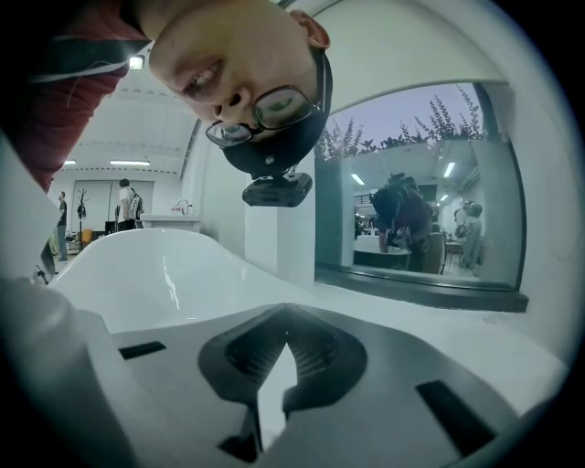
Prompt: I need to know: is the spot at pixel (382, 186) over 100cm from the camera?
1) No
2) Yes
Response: 1)

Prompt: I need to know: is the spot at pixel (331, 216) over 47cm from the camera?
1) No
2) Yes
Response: 2)

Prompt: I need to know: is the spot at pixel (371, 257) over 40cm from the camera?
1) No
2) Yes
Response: 2)

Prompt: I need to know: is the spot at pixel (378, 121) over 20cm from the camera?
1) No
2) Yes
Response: 2)

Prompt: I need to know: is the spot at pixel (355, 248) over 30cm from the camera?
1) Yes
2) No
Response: 1)

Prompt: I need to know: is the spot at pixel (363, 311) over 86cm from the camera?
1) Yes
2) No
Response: 2)

